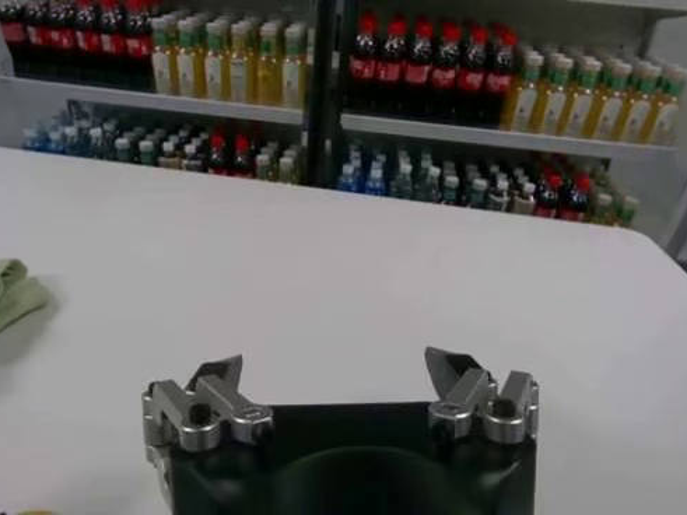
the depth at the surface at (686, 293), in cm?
50.3 centimeters
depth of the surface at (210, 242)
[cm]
48.9 centimeters
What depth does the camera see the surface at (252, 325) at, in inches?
15.3 inches
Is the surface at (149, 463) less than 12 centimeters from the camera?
No
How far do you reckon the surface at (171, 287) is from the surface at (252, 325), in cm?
9.1 centimeters
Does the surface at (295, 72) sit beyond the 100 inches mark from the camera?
No
